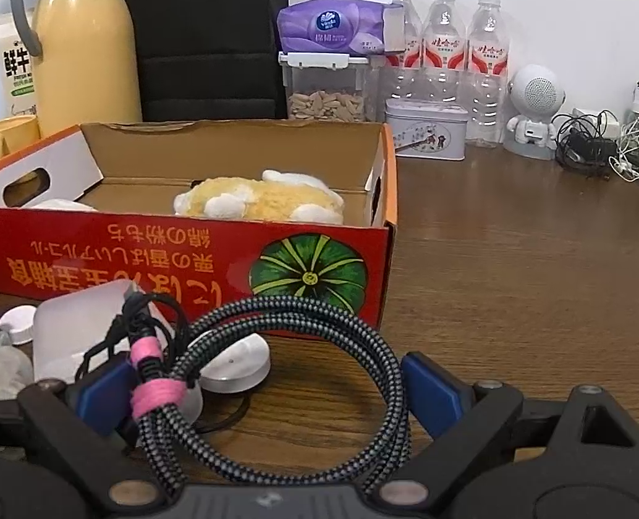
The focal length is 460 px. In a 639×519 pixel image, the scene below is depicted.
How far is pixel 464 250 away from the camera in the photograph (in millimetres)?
348

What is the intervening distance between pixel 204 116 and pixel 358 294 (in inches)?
18.09

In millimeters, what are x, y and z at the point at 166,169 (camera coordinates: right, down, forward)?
(-159, -94, 456)

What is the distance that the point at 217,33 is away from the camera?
1.786ft

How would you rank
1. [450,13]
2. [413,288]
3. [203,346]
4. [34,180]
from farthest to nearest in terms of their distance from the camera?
1. [450,13]
2. [34,180]
3. [413,288]
4. [203,346]

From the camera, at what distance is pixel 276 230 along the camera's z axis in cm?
21.6

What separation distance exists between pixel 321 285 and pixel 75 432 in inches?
6.65

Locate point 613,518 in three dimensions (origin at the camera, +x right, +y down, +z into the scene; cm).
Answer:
(4.1, 3.5, 4.6)

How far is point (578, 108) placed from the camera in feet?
1.94

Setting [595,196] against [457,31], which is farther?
[457,31]

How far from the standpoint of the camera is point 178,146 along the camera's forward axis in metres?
0.44

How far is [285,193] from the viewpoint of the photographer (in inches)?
10.77

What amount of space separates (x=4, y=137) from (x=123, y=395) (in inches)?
19.55

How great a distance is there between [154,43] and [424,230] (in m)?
0.46

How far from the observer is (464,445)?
71mm

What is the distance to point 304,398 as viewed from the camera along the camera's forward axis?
0.21 m

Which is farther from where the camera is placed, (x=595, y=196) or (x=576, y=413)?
(x=595, y=196)

